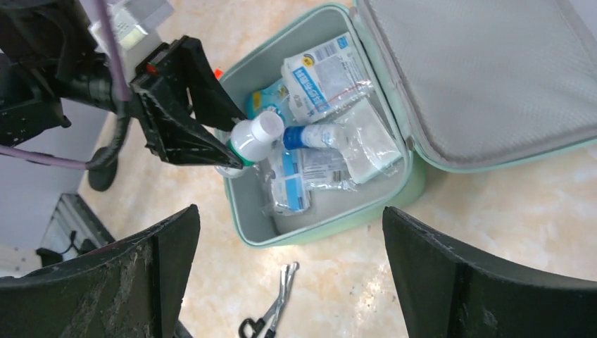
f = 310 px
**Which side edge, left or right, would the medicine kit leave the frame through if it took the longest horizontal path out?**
left

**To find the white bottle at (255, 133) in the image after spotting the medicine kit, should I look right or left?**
left

